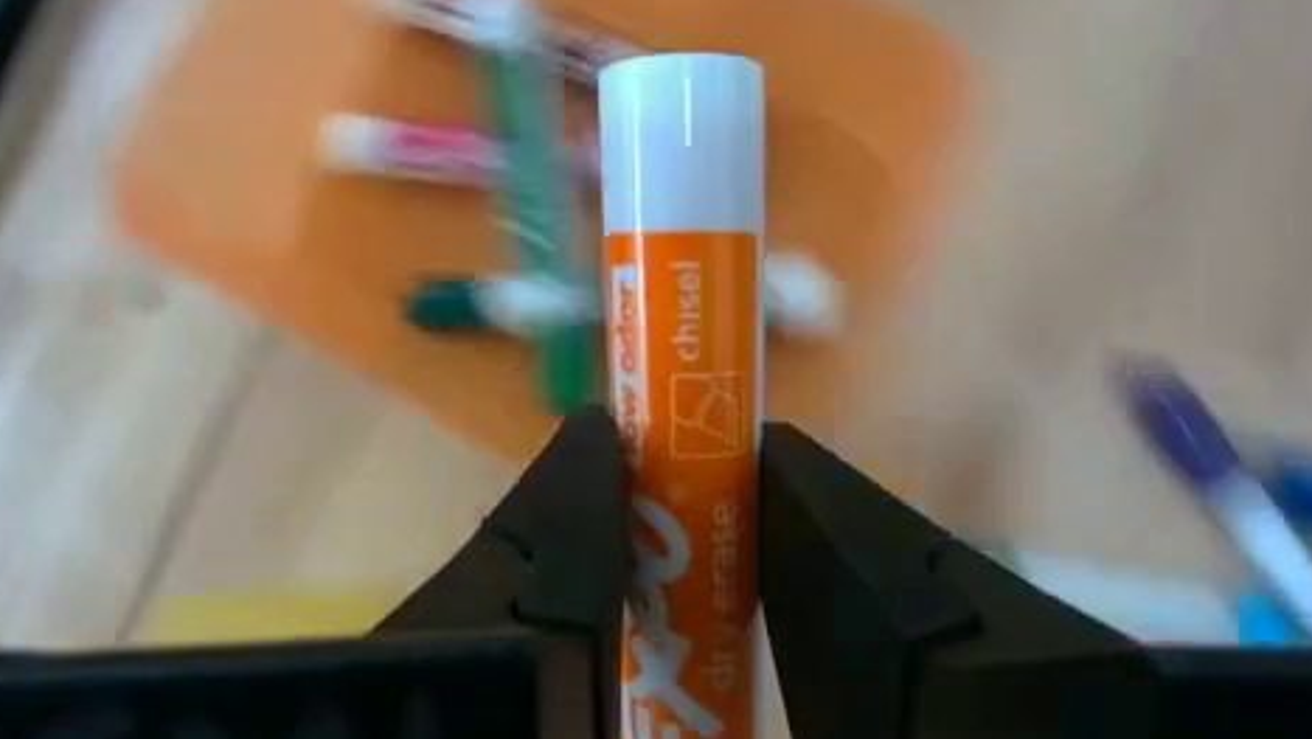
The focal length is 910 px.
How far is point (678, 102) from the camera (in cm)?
9.2
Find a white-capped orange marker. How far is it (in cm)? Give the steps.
Location: (684, 321)
Endpoints: (619, 425), (762, 423)
Apparent size = sqrt((762 - 619)**2 + (425 - 423)**2) = 143 px
Actual size ~ 1.5 cm
Depth = focal length * actual size / apparent size = 910 * 1.5 / 143 = 9.5 cm
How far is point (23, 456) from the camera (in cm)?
30.3
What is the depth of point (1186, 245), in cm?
23.8
